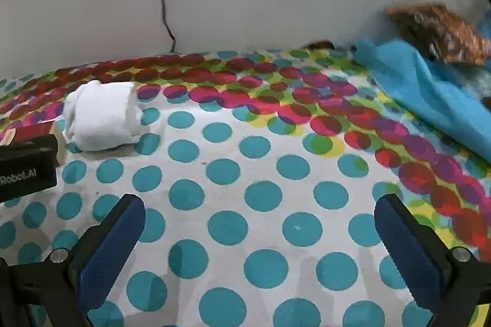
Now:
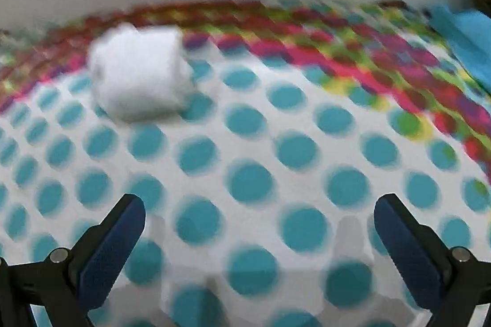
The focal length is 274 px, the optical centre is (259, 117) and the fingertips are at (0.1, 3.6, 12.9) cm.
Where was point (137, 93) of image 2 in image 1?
[102, 132]
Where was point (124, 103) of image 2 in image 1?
[91, 140]
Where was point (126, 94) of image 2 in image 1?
[93, 132]
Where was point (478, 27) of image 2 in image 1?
[396, 54]
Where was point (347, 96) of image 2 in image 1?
[268, 127]
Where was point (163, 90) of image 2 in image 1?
[122, 129]
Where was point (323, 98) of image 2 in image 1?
[247, 131]
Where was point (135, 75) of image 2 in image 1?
[100, 118]
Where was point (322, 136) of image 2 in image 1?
[245, 160]
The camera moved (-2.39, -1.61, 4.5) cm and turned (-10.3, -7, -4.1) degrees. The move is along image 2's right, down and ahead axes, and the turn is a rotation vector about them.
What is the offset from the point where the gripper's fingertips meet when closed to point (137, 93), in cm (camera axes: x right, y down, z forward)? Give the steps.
Match in image 1: (102, 132)
Lens distortion: too large to triangulate
Depth by eye ≈ 14.3 cm
Right of the camera ≈ -6.9 cm
Down from the camera ≈ -1.4 cm
From the fingertips = (right, down, depth) − fingertips = (-6.9, -1.4, 14.3) − (0.1, 3.6, 12.9) = (-7.0, -5.0, 1.4) cm
If I closed now, would that point be between the fingertips? no
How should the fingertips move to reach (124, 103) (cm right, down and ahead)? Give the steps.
Match in image 1: (91, 140)
Lens distortion: too large to triangulate
Depth by eye ≈ 14.7 cm
Right of the camera ≈ -8.0 cm
Down from the camera ≈ -0.8 cm
From the fingertips = (right, down, depth) − fingertips = (-8.0, -0.8, 14.7) − (0.1, 3.6, 12.9) = (-8.1, -4.4, 1.8) cm
If I closed now, would that point be between the fingertips? no
